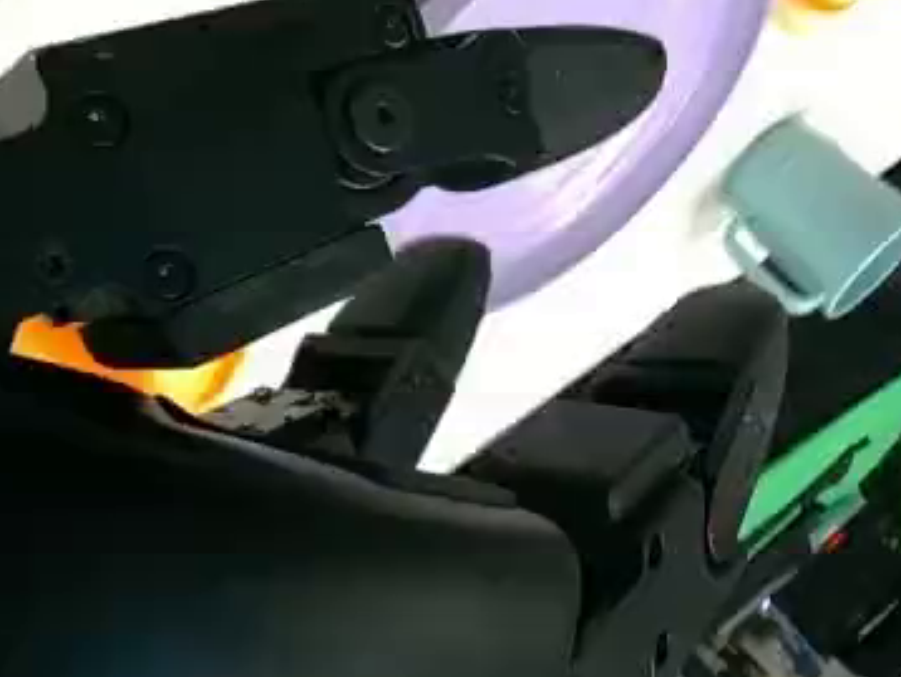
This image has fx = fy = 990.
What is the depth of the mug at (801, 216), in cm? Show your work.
Physical span ≈ 11.3 cm
Edge pixels: (733, 162), (880, 280)
Apparent span = √((880 − 733)² + (280 − 162)²) = 189 px
Depth = focal length × physical span / apparent span = 990 × 11.3 / 189 = 59.2 cm
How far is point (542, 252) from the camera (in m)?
0.43
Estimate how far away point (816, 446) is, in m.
1.08
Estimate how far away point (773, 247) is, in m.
0.56
